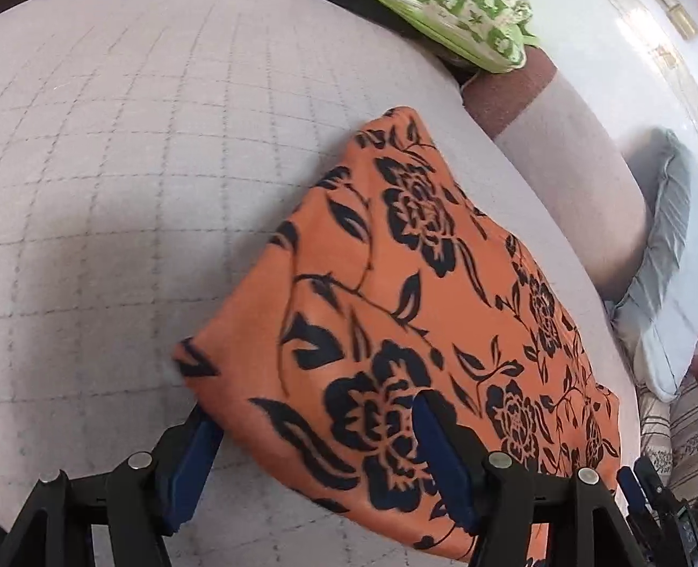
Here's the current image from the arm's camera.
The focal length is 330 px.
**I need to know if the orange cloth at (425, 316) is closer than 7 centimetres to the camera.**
No

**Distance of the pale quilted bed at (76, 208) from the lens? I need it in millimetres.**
It's roughly 119 millimetres from the lens.

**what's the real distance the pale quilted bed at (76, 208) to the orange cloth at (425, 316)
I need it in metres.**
They're about 0.185 metres apart.

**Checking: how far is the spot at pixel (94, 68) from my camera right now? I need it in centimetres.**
Close to 15.4 centimetres.

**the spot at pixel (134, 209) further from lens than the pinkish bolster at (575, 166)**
No

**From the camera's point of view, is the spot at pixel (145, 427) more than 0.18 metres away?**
No

